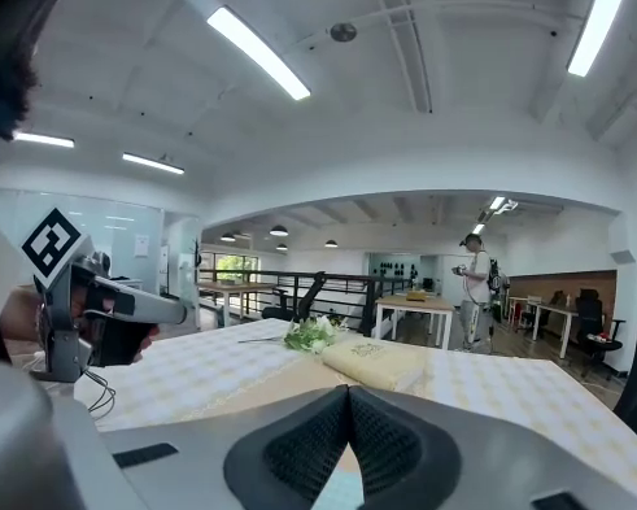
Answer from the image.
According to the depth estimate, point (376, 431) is 6 centimeters from the camera.
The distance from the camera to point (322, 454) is 6 centimeters.
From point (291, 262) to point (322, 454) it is 567 centimeters.
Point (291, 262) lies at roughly 568 centimeters from the camera.
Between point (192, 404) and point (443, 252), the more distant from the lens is point (443, 252).
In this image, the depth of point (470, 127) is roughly 213 centimeters.
